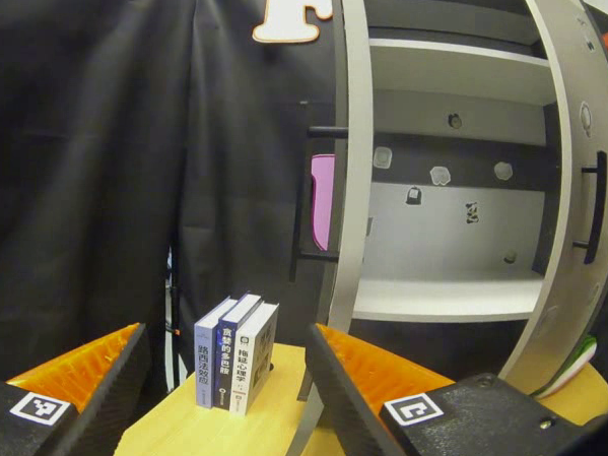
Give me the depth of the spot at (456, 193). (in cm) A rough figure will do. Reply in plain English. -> The image puts the spot at (456, 193) at a depth of 65 centimeters.
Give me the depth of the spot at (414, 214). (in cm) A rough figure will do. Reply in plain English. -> The image puts the spot at (414, 214) at a depth of 68 centimeters.
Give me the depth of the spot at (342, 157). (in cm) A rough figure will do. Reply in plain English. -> The image puts the spot at (342, 157) at a depth of 40 centimeters.
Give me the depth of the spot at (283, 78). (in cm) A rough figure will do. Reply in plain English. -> The image puts the spot at (283, 78) at a depth of 74 centimeters.
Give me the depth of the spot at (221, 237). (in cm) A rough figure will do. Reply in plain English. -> The image puts the spot at (221, 237) at a depth of 82 centimeters.
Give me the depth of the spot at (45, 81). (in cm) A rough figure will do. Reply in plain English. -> The image puts the spot at (45, 81) at a depth of 34 centimeters.
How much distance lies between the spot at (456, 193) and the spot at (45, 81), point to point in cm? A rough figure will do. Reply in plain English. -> A straight line from the spot at (456, 193) to the spot at (45, 81) would be 82 centimeters long.
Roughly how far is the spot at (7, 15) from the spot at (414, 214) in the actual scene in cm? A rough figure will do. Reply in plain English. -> The spot at (414, 214) lies at a distance from the spot at (7, 15) of about 86 centimeters.
